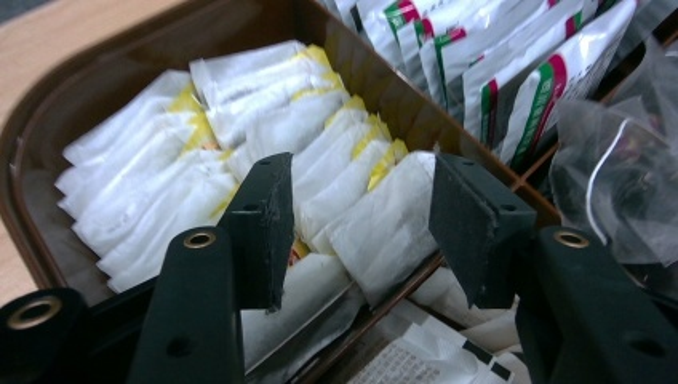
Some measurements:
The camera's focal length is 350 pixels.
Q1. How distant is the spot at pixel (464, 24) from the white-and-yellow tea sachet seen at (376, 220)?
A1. 3.1 inches

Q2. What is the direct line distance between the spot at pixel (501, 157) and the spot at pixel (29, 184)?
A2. 6.1 inches

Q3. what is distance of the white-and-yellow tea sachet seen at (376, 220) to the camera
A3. 4.9 inches

